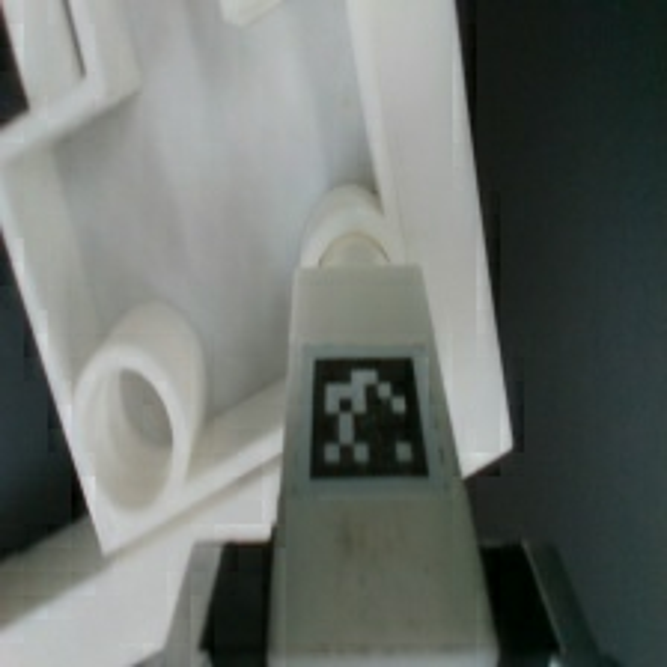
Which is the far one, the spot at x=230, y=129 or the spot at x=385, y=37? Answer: The spot at x=230, y=129.
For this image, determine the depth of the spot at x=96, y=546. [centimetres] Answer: 15.6 cm.
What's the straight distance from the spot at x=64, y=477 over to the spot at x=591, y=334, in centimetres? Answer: 18.8 cm.
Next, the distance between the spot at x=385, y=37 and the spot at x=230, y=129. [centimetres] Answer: 5.5 cm.
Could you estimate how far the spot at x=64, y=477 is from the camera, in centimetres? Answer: 16.7 cm.
